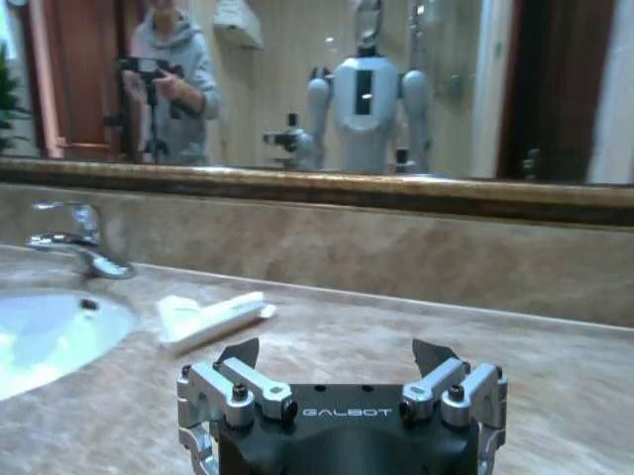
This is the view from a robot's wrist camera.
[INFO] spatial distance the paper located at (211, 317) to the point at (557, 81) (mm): 1540
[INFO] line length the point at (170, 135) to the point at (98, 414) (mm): 1585
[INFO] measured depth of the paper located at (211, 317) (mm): 461
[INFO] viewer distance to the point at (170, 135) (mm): 1713
